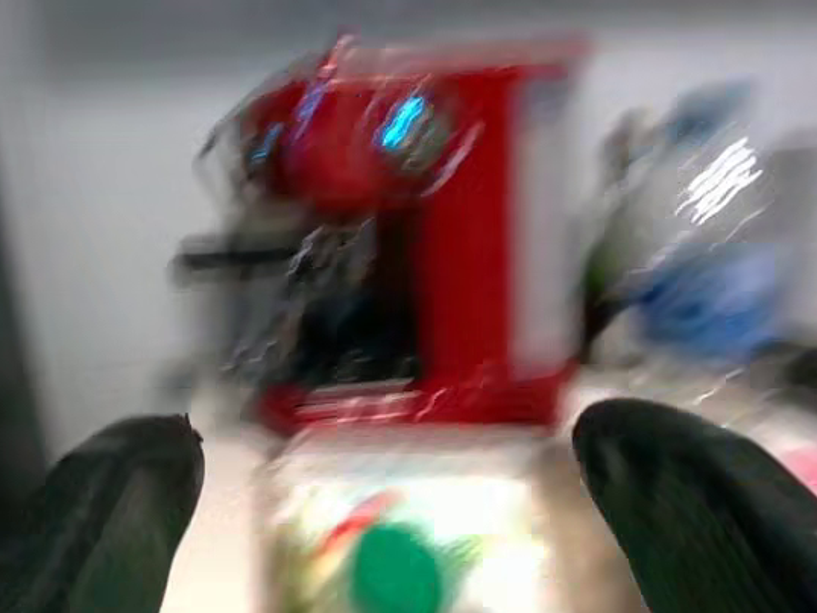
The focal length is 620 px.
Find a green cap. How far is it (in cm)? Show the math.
Position in the image: (395, 572)
Edges: (350, 584), (444, 584)
Size in pixels = 444 - 350 = 94 px
True size ≈ 2.4 cm
Depth = focal length · true size / size in pixels = 620 · 2.4 / 94 = 15.8 cm
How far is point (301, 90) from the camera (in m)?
0.417
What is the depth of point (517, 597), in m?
0.163
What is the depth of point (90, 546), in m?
0.063
